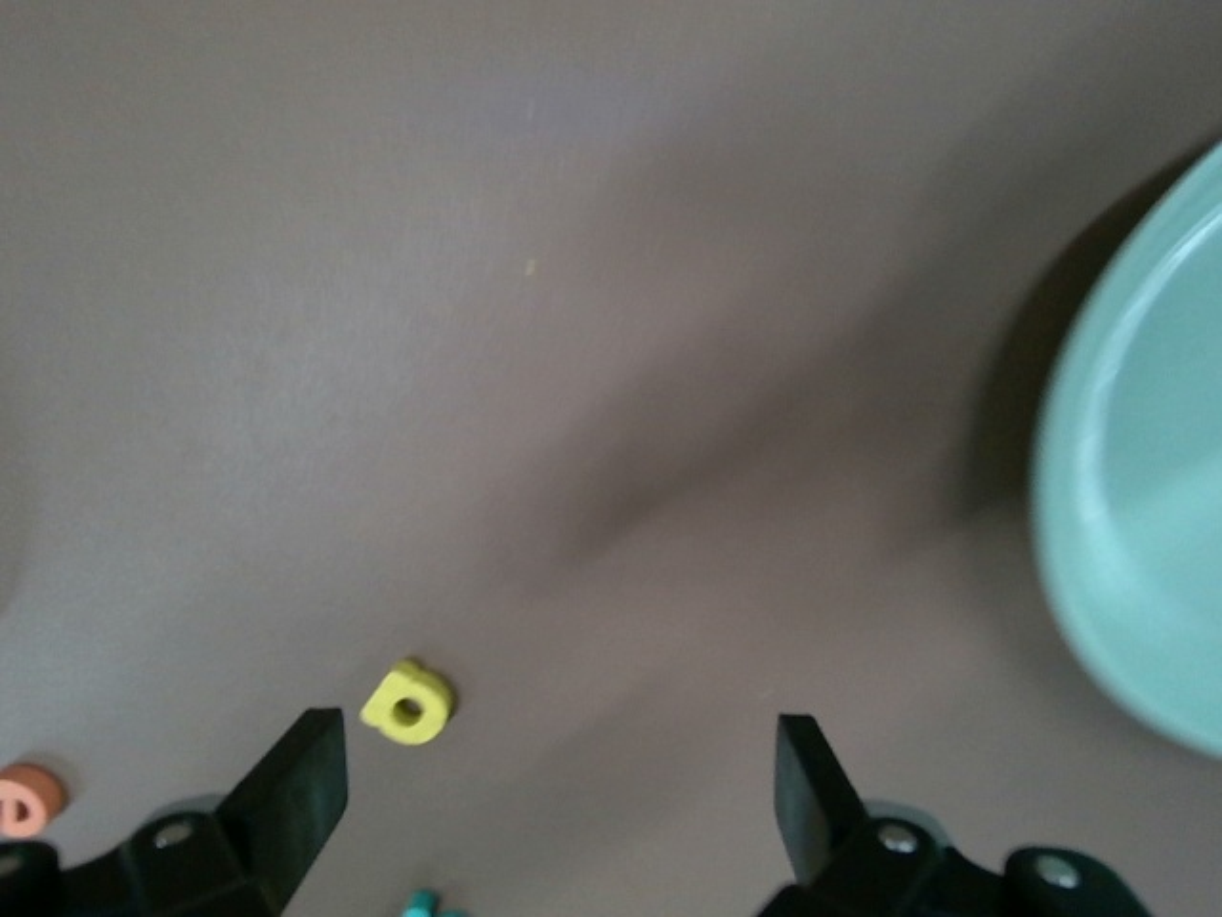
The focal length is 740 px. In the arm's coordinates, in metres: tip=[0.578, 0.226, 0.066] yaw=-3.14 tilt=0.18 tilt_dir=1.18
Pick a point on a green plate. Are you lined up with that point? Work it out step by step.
Green plate: pixel (1146, 480)
Spot straight below the gripper: (593, 593)
Offset right in the image ≈ 0.155 m
Offset up in the image ≈ 0.040 m
Image right, in the arm's axes = (cos(yaw), sin(yaw)) = (cos(-3.14), sin(-3.14)) = (-1.000, -0.002)
Image up, in the arm's axes = (-sin(yaw), cos(yaw)) = (0.002, -1.000)
Move = offset right × image right + offset up × image up = 0.155 × (-1.000, -0.002) + 0.040 × (0.002, -1.000) = (-0.155, -0.040) m
New position = tip + move = (0.578, 0.226) + (-0.155, -0.040) = (0.423, 0.186) m
Distance to move = √((-0.155)² + (-0.040)²) = 0.160 m
Lined up (within 0.02 m)? 0.160 ≥ 0.02, so no
